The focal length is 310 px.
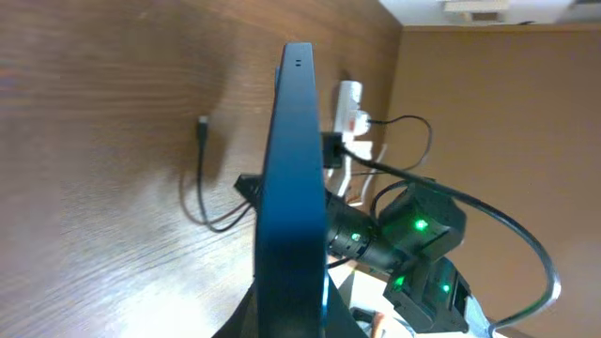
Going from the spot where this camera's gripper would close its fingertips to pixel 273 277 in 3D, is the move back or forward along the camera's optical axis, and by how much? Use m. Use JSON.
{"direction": "back", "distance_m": 0.035}

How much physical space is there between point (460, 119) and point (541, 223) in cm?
35.0

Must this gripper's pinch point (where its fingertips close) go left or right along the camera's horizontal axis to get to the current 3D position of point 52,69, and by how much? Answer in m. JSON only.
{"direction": "left", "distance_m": 0.172}

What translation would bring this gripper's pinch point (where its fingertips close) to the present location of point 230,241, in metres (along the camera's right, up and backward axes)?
(-0.097, -0.067, -0.329)

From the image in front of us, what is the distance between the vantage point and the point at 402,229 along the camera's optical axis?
1.007 feet

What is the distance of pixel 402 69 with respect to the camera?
950mm

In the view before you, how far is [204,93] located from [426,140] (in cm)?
78.0

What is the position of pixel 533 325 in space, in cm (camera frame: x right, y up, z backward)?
(65.5, -43.8, -84.7)

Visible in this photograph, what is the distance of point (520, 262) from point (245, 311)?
1026 mm

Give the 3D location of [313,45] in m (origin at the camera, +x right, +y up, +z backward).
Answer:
(0.020, 0.205, -0.502)

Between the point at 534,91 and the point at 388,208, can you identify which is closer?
the point at 388,208

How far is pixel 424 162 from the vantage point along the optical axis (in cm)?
95.0

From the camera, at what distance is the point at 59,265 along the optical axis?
0.240 metres

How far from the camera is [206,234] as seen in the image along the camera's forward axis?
14.87 inches

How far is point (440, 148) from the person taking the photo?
0.920 meters

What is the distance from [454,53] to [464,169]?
0.337 m

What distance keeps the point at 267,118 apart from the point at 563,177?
79.9 centimetres

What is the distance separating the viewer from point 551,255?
0.803 metres

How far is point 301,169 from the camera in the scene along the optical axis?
0.075 meters

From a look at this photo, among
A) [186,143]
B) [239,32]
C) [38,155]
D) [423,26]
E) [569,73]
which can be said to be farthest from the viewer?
[423,26]

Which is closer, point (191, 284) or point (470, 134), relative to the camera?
point (191, 284)

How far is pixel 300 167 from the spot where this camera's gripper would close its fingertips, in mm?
39

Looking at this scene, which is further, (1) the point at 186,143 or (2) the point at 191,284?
(2) the point at 191,284

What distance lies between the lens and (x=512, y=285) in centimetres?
86.2

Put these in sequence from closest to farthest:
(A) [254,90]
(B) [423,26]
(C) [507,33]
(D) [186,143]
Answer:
(D) [186,143] → (A) [254,90] → (C) [507,33] → (B) [423,26]

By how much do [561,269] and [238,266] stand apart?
862mm

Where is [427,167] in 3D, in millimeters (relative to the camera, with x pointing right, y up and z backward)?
(394, 6, -946)
